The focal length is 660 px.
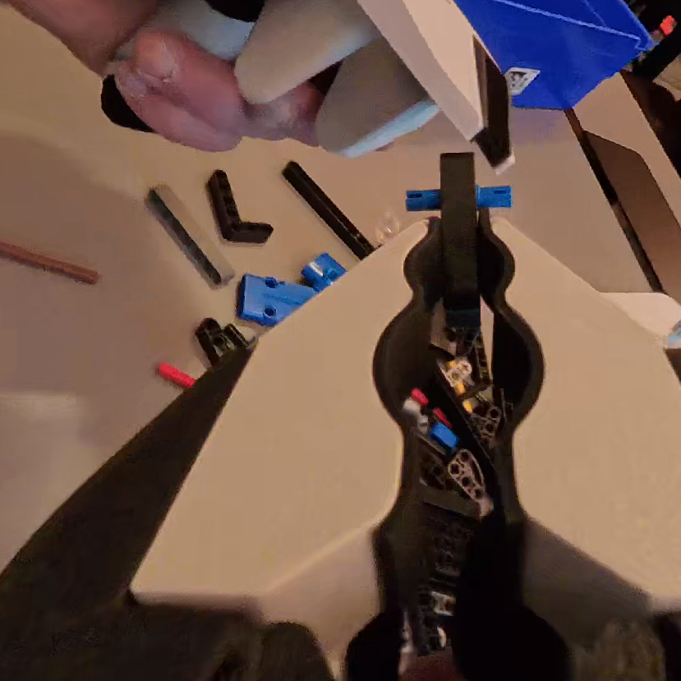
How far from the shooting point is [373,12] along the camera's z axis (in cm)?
15.1

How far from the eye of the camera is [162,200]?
320 millimetres

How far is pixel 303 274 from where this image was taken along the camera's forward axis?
341 mm

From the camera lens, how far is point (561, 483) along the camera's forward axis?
0.073 meters

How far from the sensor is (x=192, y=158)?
35.0 centimetres

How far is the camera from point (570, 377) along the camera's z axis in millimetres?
86

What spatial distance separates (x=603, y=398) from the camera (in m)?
0.082

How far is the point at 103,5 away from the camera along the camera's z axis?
231 mm

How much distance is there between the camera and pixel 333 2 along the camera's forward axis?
0.546 ft
